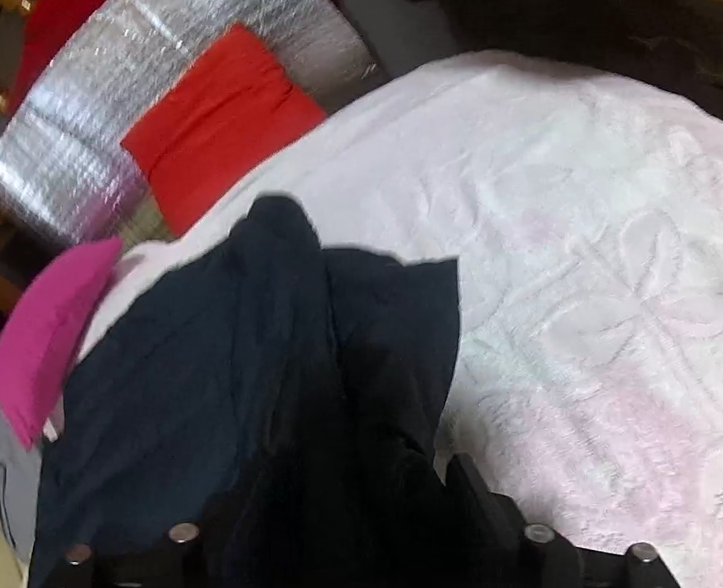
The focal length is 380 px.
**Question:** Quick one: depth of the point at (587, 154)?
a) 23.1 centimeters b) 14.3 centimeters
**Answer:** a

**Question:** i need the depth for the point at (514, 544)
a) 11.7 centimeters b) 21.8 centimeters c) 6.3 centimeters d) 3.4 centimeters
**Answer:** c

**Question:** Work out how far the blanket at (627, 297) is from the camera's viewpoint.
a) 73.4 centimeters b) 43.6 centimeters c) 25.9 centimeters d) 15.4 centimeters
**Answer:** d

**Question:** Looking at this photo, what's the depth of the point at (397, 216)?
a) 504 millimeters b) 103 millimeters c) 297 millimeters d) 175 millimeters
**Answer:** c

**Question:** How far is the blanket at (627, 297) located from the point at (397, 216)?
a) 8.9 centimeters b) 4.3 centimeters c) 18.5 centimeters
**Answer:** c

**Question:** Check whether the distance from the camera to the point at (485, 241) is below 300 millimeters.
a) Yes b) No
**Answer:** a

